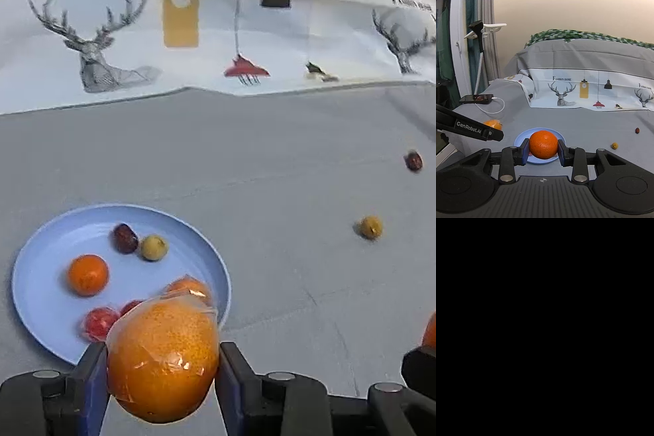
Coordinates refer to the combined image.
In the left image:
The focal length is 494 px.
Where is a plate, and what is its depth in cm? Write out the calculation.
Location: (47, 282)
Opposite edges: (12, 302), (215, 249)
Size in the image = √((215 − 12)² + (302 − 249)²) = 210 px
Actual size ≈ 20.0 cm
Distance from the camera = focal length × actual size ÷ size in the image = 494 × 20.0 ÷ 210 = 47.0 cm
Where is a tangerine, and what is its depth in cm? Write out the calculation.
Location: (86, 275)
Opposite edges: (66, 275), (109, 275)
Size in the image = 109 − 66 = 43 px
Actual size ≈ 3.8 cm
Distance from the camera = focal length × actual size ÷ size in the image = 494 × 3.8 ÷ 43 = 43.7 cm
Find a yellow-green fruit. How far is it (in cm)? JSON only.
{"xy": [153, 248], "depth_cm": 48.1}
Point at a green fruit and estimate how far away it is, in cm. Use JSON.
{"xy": [368, 227], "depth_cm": 54.6}
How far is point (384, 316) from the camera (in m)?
0.471
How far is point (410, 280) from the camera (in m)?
0.509
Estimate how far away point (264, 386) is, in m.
0.105
